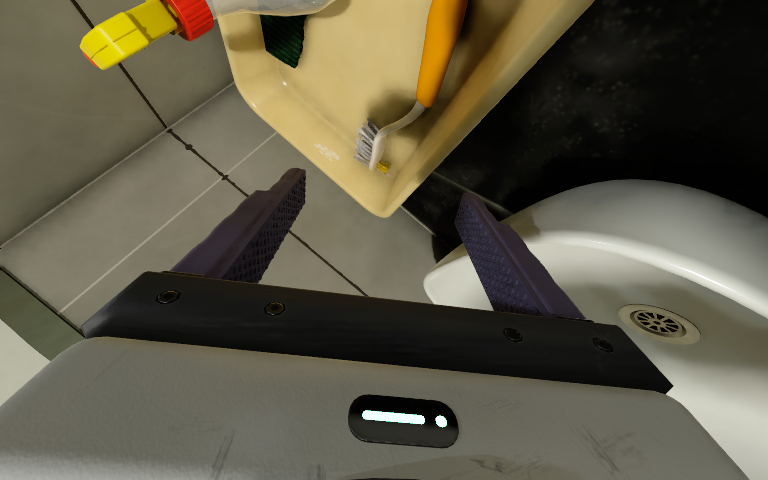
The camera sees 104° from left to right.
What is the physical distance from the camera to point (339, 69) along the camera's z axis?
0.381 m

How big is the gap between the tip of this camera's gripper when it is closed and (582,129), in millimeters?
185

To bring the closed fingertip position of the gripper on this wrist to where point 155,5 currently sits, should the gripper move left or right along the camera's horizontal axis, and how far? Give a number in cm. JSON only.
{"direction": "left", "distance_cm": 13.4}

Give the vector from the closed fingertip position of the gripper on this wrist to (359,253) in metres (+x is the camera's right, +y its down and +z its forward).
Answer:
(-0.041, 0.052, 0.309)

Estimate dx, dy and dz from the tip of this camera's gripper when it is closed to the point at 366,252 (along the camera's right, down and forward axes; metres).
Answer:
(-0.030, 0.050, 0.313)

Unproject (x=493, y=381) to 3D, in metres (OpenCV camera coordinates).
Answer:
(0.023, 0.029, 0.062)

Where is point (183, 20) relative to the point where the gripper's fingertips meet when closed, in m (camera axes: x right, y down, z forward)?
(-0.126, -0.109, -0.016)

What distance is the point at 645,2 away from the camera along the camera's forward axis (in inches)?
7.02

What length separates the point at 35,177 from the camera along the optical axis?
37.9 cm

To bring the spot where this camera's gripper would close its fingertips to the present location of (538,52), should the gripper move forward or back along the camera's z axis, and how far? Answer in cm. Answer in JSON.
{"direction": "back", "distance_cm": 3.3}

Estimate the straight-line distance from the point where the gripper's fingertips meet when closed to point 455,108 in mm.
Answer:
134

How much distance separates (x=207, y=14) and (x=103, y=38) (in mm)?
62

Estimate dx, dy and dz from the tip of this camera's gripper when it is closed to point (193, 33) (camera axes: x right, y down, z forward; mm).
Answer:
(-125, -107, -7)

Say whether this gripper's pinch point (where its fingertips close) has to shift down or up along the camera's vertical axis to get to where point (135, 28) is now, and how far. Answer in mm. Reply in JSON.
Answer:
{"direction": "up", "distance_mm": 89}

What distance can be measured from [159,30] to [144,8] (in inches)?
0.43

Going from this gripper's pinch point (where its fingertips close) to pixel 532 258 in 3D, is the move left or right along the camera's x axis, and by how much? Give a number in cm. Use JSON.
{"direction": "right", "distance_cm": 6.7}

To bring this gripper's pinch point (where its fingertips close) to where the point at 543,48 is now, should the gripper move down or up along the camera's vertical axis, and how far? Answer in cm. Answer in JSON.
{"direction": "up", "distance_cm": 7.9}

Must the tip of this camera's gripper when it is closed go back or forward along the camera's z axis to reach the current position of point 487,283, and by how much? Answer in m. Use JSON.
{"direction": "back", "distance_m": 0.058}

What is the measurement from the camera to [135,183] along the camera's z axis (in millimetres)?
461
